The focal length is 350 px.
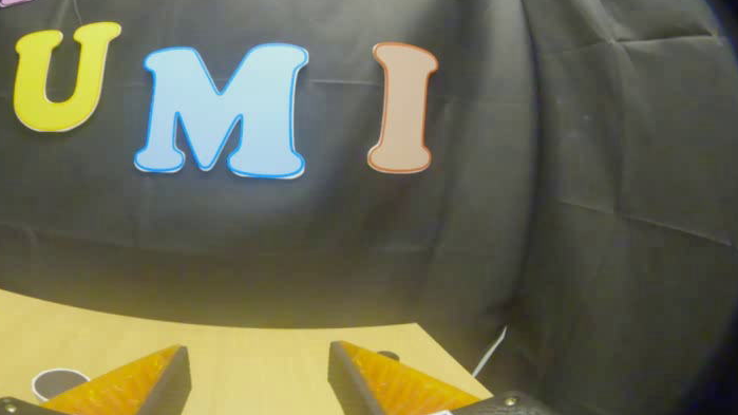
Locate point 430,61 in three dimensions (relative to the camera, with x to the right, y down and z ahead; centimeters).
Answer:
(16.3, -36.6, 71.2)

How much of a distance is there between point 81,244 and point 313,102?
0.645 metres

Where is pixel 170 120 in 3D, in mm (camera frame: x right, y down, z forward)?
(-403, -210, 600)

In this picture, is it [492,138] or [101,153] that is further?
[492,138]

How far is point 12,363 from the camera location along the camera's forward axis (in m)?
0.248

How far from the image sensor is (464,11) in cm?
73.0

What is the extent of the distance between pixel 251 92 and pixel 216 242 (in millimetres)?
365

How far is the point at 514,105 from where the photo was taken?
780mm

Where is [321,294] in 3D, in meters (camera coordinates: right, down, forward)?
(-0.098, 0.220, 0.738)

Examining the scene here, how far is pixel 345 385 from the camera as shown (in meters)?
0.122

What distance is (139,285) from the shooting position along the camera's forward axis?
0.624 meters

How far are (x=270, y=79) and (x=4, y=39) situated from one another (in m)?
0.798

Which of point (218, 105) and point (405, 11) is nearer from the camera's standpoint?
point (218, 105)

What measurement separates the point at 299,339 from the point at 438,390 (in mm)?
606

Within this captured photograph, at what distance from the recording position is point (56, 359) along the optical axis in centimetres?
31.9

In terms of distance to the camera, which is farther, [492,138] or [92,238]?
[492,138]

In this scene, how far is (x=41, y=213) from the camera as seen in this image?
1.714ft

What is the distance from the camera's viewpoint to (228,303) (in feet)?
2.251

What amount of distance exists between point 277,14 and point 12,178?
2.636 ft

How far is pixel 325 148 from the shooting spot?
2.220ft

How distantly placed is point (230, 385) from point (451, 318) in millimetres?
580
